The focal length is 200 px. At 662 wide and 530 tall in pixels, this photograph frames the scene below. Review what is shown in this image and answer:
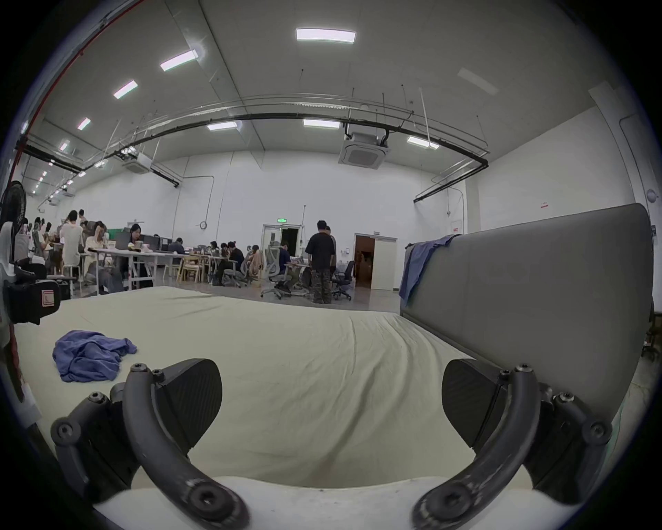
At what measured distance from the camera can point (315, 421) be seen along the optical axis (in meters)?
0.316

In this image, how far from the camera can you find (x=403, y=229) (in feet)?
24.668

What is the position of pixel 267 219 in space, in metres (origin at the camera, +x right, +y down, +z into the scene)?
(-2.445, -1.766, 7.172)

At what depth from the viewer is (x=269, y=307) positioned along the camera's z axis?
48.64 inches

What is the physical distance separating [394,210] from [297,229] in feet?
13.041

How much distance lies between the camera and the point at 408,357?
2.071ft

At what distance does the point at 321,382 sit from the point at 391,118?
6.120m

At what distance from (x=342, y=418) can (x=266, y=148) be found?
29.041 ft

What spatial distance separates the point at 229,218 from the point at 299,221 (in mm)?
2883

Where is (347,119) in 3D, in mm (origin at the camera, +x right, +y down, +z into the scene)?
(343, -2965, 3280)

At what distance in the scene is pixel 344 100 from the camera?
3.718m

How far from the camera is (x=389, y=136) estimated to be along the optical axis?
18.289ft

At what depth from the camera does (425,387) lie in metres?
0.438

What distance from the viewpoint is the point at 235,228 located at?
708.1cm

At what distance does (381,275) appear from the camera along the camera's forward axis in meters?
7.521

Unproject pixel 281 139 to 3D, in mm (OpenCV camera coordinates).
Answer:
(-1865, -4789, 6335)

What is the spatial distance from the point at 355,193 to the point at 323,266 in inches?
185.32

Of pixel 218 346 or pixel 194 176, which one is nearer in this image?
pixel 218 346

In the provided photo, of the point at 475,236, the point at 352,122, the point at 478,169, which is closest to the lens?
the point at 475,236

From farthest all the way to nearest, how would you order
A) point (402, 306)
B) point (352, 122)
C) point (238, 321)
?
point (352, 122), point (402, 306), point (238, 321)

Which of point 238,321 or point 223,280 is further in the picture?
point 223,280

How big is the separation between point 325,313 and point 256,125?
7055 mm
